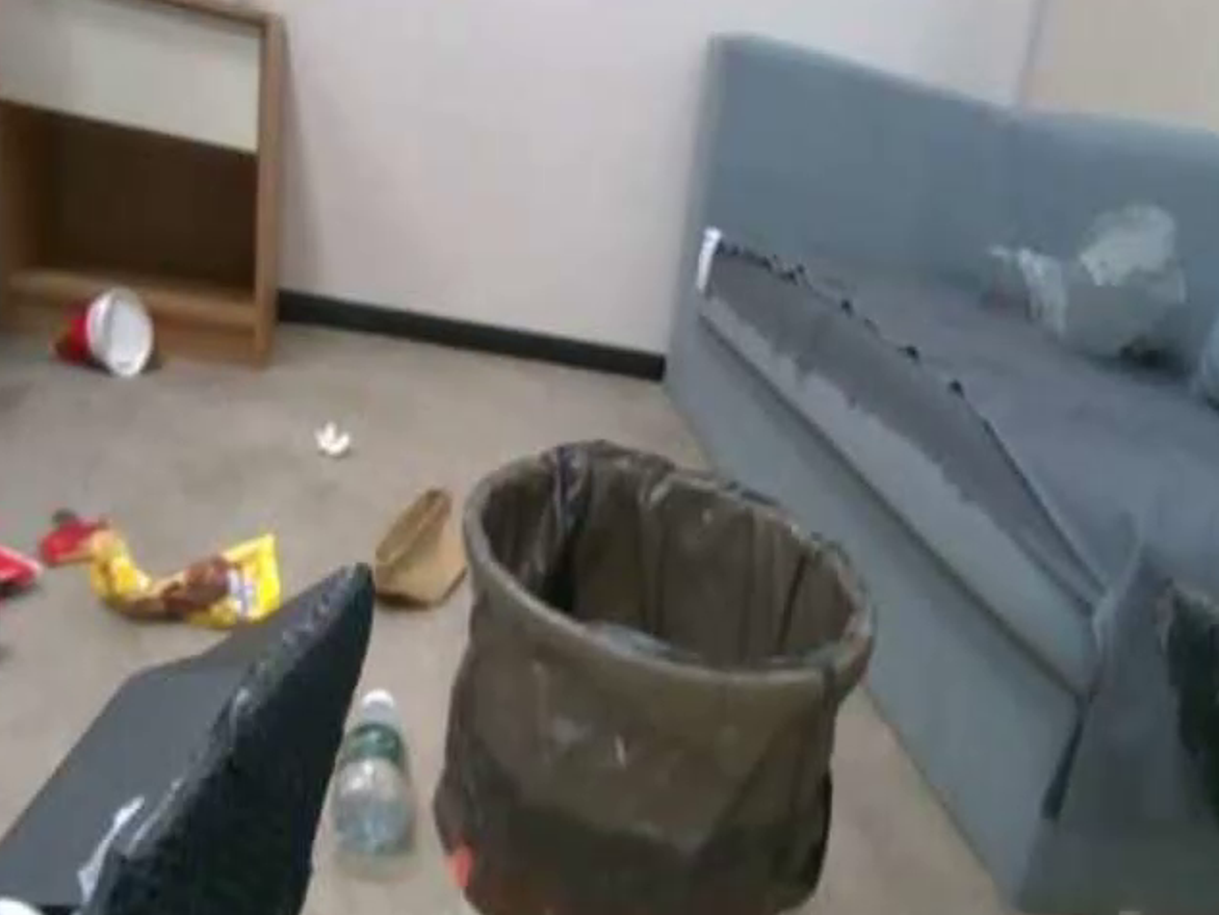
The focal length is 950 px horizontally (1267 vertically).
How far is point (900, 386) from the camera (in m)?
1.003
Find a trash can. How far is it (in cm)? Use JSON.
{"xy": [682, 835], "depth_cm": 46.4}
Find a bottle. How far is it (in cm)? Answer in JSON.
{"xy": [374, 796], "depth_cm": 68.7}
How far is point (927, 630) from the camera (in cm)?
94.4
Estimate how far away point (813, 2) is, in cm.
182.4
